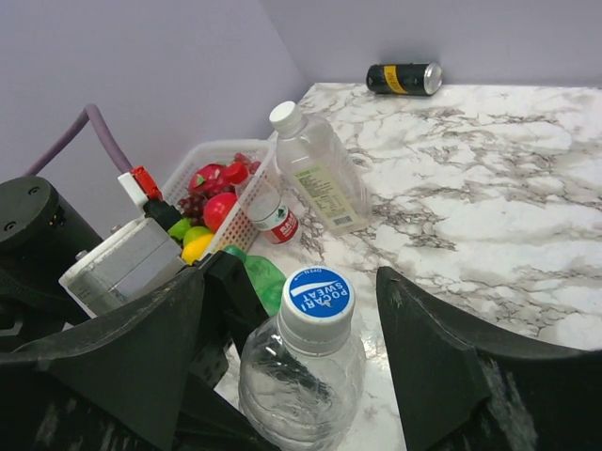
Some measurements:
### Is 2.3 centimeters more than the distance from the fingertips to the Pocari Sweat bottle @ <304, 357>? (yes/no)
no

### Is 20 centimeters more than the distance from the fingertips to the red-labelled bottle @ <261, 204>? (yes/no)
no

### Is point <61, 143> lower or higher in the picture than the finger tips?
higher

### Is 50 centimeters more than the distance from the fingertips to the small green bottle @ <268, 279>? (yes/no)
yes

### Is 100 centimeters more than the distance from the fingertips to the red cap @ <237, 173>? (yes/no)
yes

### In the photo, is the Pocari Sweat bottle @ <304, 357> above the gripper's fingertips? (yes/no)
no

